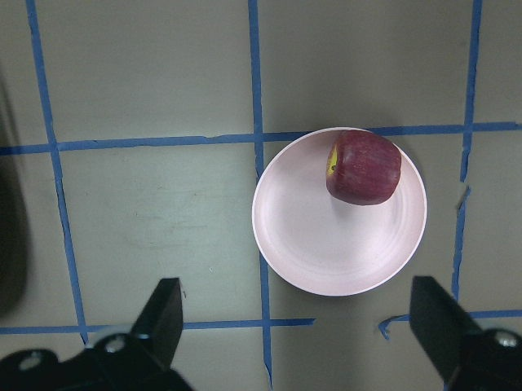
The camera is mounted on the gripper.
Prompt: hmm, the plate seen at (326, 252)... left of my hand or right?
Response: right

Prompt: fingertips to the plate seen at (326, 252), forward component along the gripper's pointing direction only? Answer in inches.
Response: 12

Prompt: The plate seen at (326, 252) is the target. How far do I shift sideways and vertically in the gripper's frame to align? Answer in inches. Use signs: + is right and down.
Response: [2, 4]

